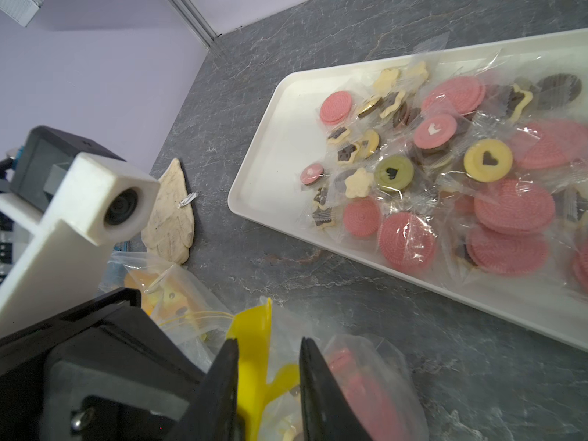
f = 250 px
Gripper-to-pink cookie seen at (434, 131) alignment offset, please.
A) left by 13.9 centimetres, up by 5.4 centimetres
B) right by 13.9 centimetres, up by 5.4 centimetres
C) left by 13.9 centimetres, down by 5.4 centimetres
D) right by 13.9 centimetres, down by 5.4 centimetres

B)

I need to know whether the white tray seen at (545, 308) is less than 15 centimetres from the hand's fingertips.
A) Yes
B) No

B)

How far ahead of the fingertips, along the approach axis, is the pink cookie seen at (434, 131)?
A) 15.1 centimetres
B) 8.2 centimetres

A)

